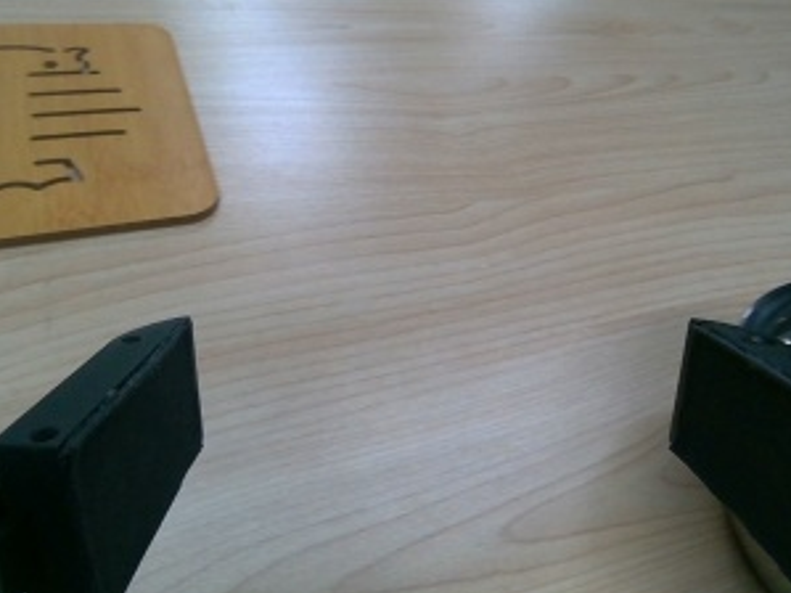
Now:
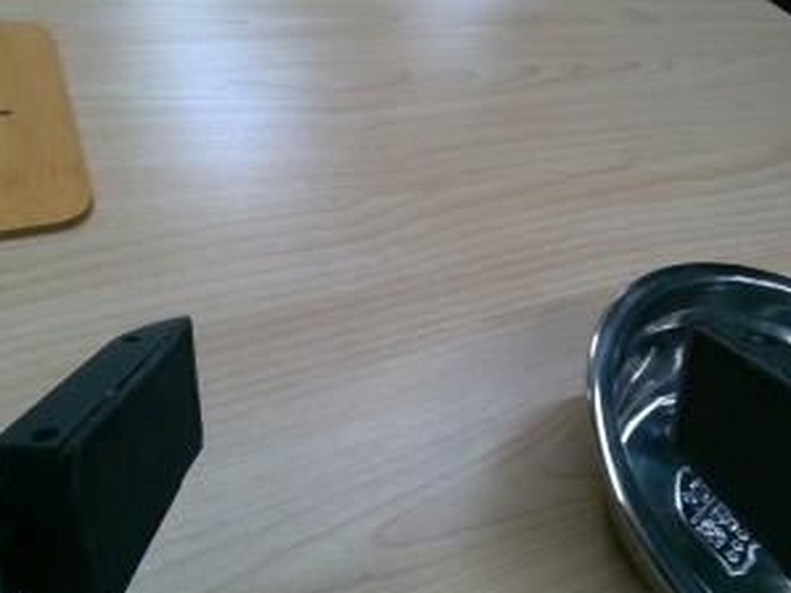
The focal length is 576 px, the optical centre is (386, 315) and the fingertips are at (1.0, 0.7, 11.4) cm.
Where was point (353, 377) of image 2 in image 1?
[473, 376]
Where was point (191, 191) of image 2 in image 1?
[308, 190]
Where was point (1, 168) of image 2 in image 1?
[135, 161]
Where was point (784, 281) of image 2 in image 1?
out of view
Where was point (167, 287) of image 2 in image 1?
[293, 280]
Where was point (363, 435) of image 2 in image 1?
[487, 433]
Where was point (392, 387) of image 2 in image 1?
[511, 388]
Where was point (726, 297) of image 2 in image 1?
out of view
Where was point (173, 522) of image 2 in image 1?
[312, 507]
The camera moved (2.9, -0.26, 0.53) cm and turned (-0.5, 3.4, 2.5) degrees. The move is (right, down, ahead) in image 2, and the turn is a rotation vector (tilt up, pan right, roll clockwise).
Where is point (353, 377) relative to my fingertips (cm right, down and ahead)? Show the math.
In image 1: (473, 376)
Lens distortion: small
Corrected for the turn = (473, 376) rotated by (0.5, -3.4, -2.5) degrees = (441, 367)
Disparity in x = 441 − 353 = 88 px
Pixels from centre = 441 − 386 = 55 px
Depth = (focal length × move right − pixels from centre × move ahead) / disparity = (576 × 2.9 − 55 × 0.53) / 88 = (1670.4 − 29.15) / 88 = 1641.25 / 88 = 18.7 cm
Right of the camera = (x − centre x) × depth / focal length = (353 − 386) × 18.7 / 576 = -1.1 cm
Down from the camera = (y − centre y) × depth / focal length = (377 − 315) × 18.7 / 576 = 2.0 cm
From the fingertips = (right, down, depth) − fingertips = (-1.1, 2.0, 18.7) − (1.0, 0.7, 11.4) = (-2.1, 1.3, 7.3) cm
Between the fingers? no
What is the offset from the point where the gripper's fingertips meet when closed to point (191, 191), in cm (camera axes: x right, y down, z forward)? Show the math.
In image 1: (308, 190)
Lens distortion: small
Corrected for the turn = (308, 190) rotated by (0.5, -3.4, -2.5) degrees = (267, 188)
Disparity in x = 267 − 191 = 76 px
Pixels from centre = 267 − 386 = -119 px
Depth = (focal length × move right − pixels from centre × move ahead) / disparity = (576 × 2.9 − (-119) × 0.53) / 76 = (1670.4 − (-63.07)) / 76 = 1733.47 / 76 = 22.8 cm
Right of the camera = (x − centre x) × depth / focal length = (191 − 386) × 22.8 / 576 = -7.7 cm
Down from the camera = (y − centre y) × depth / focal length = (191 − 315) × 22.8 / 576 = -4.9 cm
From the fingertips = (right, down, depth) − fingertips = (-7.7, -4.9, 22.8) − (1.0, 0.7, 11.4) = (-8.7, -5.6, 11.4) cm
Between the fingers? no
